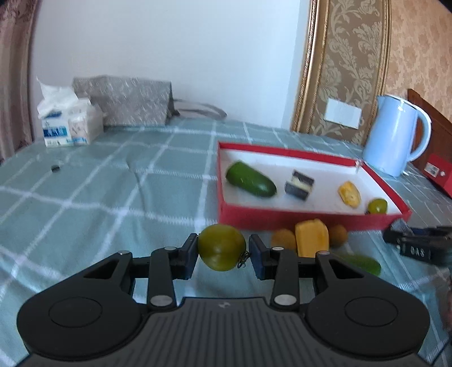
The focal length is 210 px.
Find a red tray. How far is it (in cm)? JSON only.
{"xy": [282, 218], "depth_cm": 21.9}
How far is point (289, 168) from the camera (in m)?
0.38
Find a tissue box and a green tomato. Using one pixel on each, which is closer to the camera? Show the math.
Tissue box: pixel (67, 127), depth ~ 34.5 cm
Green tomato: pixel (222, 247), depth ~ 12.8 cm
Depths: 12.8 < 34.5
Closer: green tomato
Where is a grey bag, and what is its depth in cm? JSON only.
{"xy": [127, 102], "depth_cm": 46.5}
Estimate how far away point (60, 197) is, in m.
0.23
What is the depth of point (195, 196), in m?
0.27
